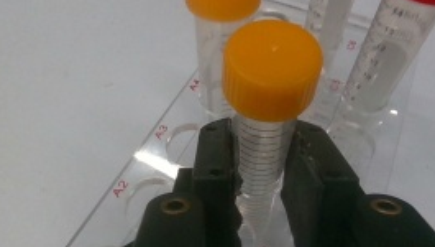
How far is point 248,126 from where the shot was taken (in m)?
0.080

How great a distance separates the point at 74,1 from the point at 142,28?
6.6 cm

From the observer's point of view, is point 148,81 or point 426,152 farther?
point 148,81

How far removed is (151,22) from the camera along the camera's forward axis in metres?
0.268

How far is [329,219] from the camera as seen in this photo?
7.6 centimetres

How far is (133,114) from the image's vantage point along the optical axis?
21.8 cm

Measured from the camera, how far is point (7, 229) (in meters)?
0.175

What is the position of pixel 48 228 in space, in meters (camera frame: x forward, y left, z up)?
(0.176, 0.084, -0.052)

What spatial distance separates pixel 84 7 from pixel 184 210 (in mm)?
254

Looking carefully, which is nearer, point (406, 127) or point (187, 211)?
point (187, 211)

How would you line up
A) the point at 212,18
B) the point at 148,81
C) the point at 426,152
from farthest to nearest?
the point at 148,81
the point at 426,152
the point at 212,18

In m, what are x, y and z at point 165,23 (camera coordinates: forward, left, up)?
(0.268, 0.039, 0.074)

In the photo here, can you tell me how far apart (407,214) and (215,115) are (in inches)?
2.58

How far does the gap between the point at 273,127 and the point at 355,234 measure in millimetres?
28

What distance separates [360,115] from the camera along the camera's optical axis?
11.5 cm

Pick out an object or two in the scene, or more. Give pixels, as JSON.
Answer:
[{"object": "clear rack", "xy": [148, 160]}]

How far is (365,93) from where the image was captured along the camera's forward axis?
123mm

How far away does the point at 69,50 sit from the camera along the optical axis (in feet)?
0.822
